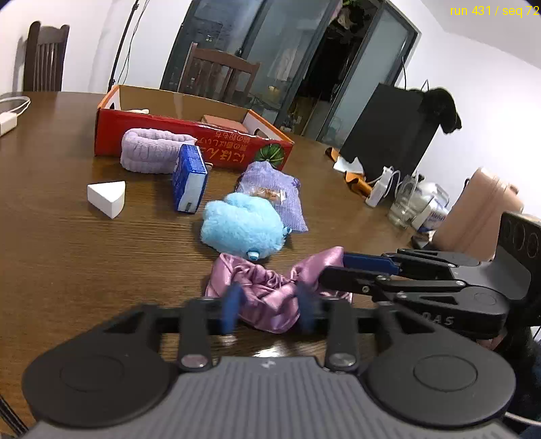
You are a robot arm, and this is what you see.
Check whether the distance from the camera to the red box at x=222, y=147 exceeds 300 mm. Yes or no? Yes
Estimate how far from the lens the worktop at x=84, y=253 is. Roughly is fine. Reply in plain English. That's 174 mm.
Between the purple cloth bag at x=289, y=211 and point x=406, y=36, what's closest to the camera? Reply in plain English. Going with the purple cloth bag at x=289, y=211.
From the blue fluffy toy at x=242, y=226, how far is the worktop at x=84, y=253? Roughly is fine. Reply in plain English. Looks like 150 mm.
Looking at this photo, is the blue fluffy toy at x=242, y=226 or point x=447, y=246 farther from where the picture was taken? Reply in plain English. Point x=447, y=246, it's more distant.
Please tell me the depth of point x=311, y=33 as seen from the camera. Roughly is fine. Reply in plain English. Roughly 1825 mm from the viewpoint.
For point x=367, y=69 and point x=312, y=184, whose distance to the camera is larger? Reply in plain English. I'd go with point x=367, y=69.
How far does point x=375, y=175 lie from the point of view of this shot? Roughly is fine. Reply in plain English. Estimated at 695 mm.
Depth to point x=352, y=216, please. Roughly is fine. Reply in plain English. Depth: 465 mm.
